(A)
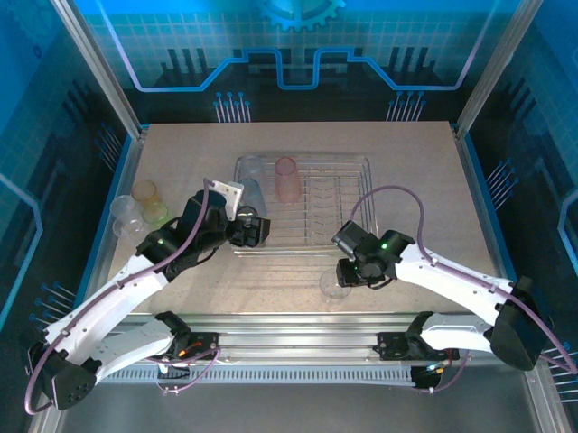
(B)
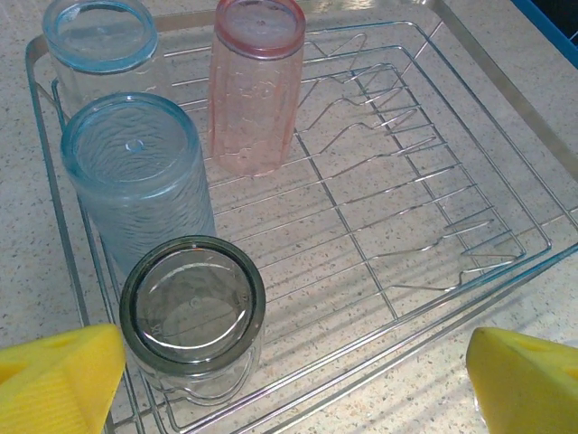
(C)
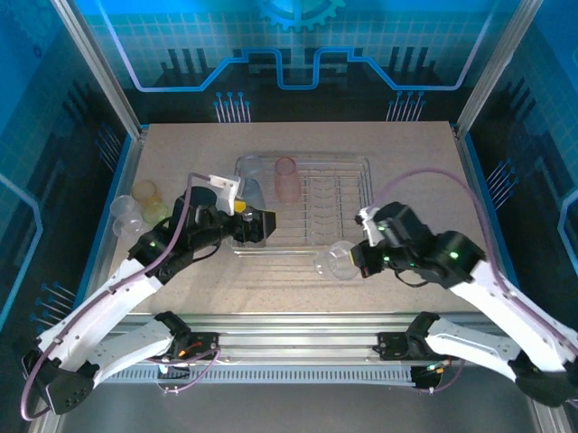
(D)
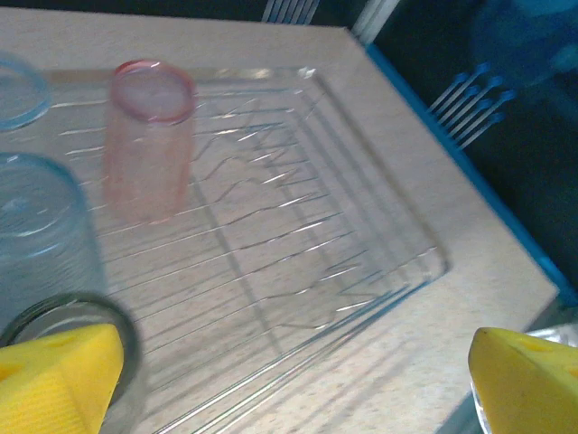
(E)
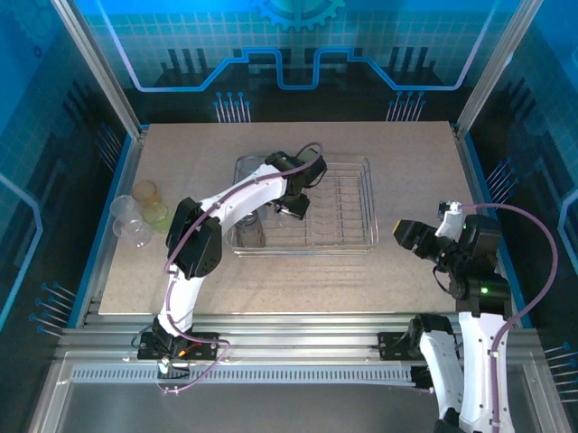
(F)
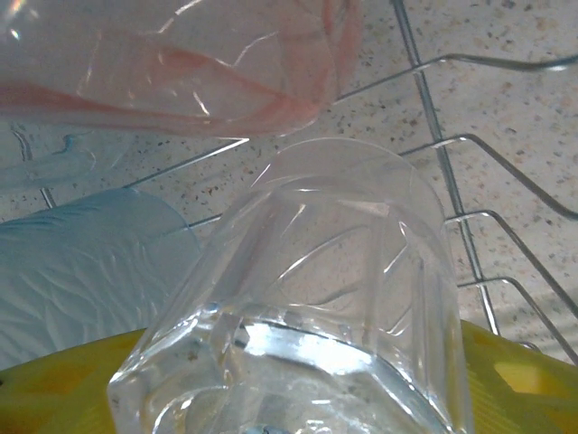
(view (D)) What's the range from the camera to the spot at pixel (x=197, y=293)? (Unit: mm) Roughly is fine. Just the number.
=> 360
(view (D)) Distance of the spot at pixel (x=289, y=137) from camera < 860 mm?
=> yes
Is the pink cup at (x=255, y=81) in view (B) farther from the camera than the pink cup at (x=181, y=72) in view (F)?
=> yes
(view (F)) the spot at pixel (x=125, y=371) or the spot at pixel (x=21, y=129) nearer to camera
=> spot at pixel (x=125, y=371)
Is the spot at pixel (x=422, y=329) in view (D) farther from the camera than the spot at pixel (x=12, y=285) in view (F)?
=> yes
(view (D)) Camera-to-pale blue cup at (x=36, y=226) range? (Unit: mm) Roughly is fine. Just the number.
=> 180
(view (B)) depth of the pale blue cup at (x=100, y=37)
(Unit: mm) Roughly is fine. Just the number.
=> 201
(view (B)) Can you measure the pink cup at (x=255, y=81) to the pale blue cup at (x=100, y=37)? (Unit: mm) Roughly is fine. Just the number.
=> 95
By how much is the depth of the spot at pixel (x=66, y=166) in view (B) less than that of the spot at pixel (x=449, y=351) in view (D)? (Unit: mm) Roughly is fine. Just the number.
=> 286
